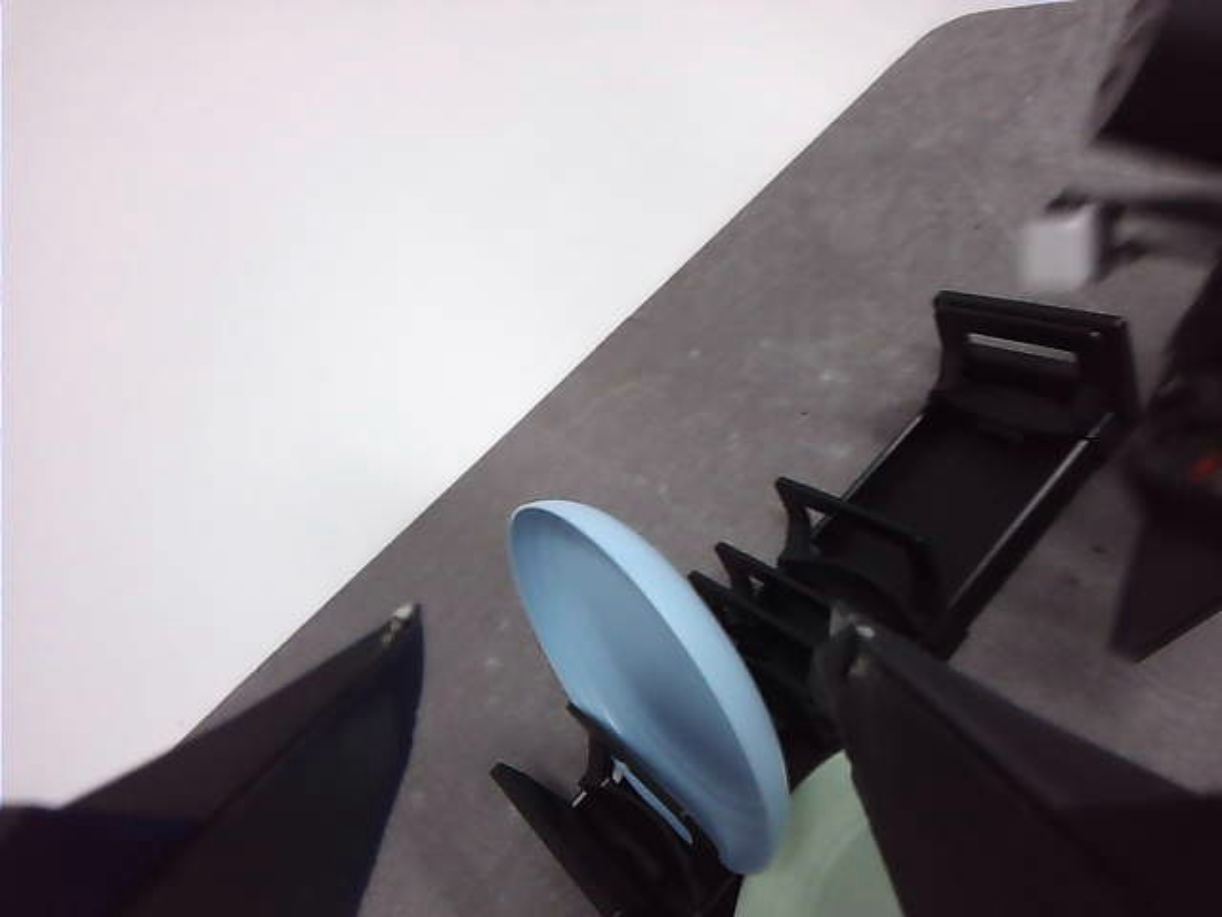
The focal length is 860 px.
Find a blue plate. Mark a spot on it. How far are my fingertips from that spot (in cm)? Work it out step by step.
Where the fingertips would meet: pixel (625, 634), depth: about 13.3 cm
Blue plate: pixel (642, 658), depth: about 45.7 cm
Forward = object depth - fingertip depth = 45.7 - 13.3 = 32.4 cm
Right of the fingertips: about 0.9 cm
Down from the fingertips: about 7.8 cm
Total distance = sqrt(forward^2 + right^2 + down^2) = sqrt(32.4^2 + 0.9^2 + 7.8^2) = 33.3 cm
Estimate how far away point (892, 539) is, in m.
0.45
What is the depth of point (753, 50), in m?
0.88
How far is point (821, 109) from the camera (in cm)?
95.4
